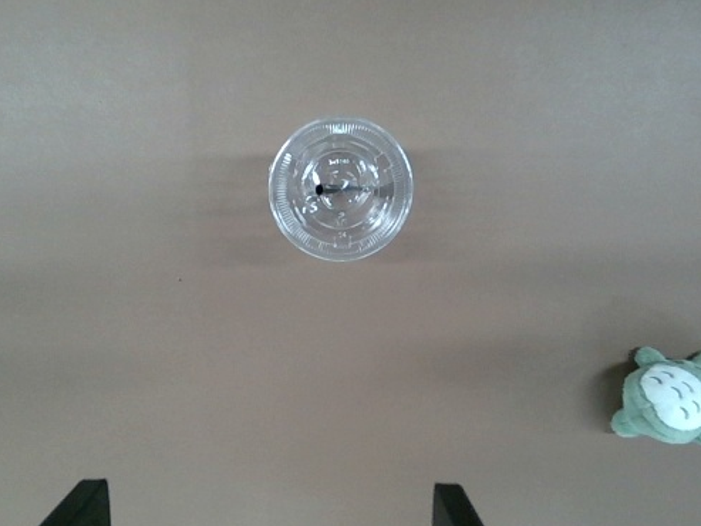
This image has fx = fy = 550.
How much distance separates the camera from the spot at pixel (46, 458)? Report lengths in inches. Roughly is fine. around 22 in
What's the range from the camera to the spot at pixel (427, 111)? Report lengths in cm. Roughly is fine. around 51 cm
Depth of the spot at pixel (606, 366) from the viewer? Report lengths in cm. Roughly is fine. around 57 cm
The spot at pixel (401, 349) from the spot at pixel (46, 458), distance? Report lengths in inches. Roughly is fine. around 16 in
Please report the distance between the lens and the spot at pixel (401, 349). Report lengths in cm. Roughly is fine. around 55 cm
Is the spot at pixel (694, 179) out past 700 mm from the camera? no
